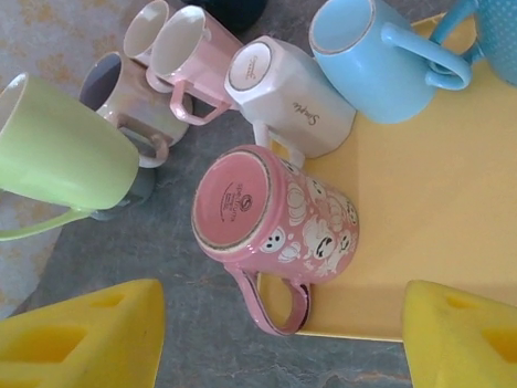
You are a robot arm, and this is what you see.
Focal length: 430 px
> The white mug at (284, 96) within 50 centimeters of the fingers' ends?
yep
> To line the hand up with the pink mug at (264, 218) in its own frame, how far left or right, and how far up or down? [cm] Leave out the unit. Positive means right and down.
-1.2, 9.7
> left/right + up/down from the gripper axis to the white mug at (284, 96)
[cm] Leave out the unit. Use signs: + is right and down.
0.1, 5.0
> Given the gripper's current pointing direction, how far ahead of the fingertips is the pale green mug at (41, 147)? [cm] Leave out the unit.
19.2
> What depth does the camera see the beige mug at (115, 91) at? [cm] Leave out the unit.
47.7
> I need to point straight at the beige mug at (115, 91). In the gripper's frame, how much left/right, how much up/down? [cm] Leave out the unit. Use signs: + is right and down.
-18.6, 9.0
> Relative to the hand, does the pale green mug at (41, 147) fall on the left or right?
left
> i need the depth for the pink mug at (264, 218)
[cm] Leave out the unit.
28.0
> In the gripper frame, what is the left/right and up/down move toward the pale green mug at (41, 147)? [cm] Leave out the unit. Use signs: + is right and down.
-16.5, 6.2
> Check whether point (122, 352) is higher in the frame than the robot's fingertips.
nope
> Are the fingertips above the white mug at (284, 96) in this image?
nope
